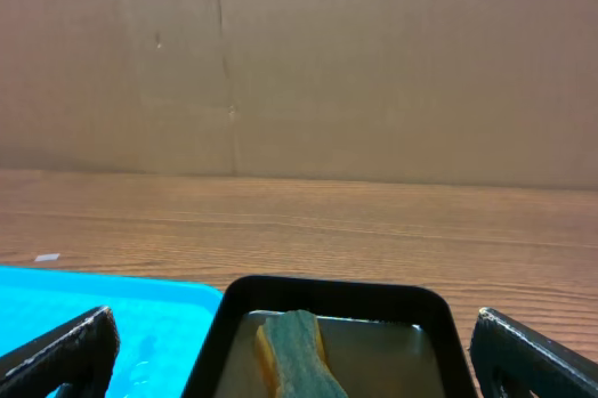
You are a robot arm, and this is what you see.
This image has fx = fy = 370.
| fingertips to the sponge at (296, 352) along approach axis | 12.6 cm |
